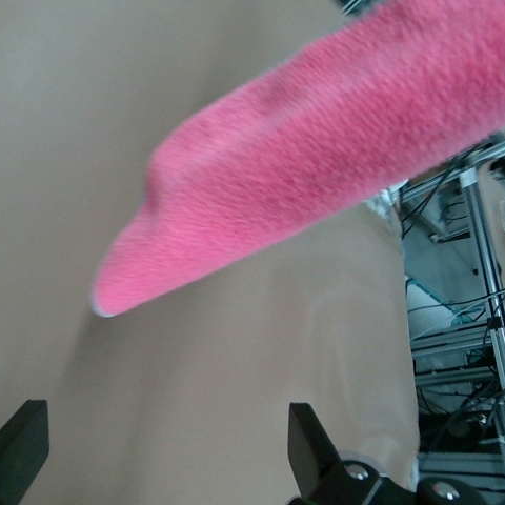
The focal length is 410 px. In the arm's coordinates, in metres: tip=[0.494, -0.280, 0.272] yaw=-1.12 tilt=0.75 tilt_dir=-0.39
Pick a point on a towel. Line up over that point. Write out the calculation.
Towel: at (307, 157)
Where the gripper would land: (19, 419)
Error right in the picture ≈ 0.046 m
Error up in the picture ≈ 0.112 m
Picture right, in the arm's axes = (cos(yaw), sin(yaw)) = (cos(-1.12), sin(-1.12)) = (0.436, -0.900)
Picture up, in the arm's axes = (-sin(yaw), cos(yaw)) = (0.900, 0.436)
Move = error right · picture right + error up · picture up = 0.046 · (0.436, -0.900) + 0.112 · (0.900, 0.436) = (0.121, 0.007) m
Target = tip + move = (0.494, -0.280) + (0.121, 0.007) = (0.615, -0.273) m
Length of the move = √(0.121² + 0.007²) = 0.121 m
Already lined up (within 0.02 m)? 0.121 ≥ 0.02, so no
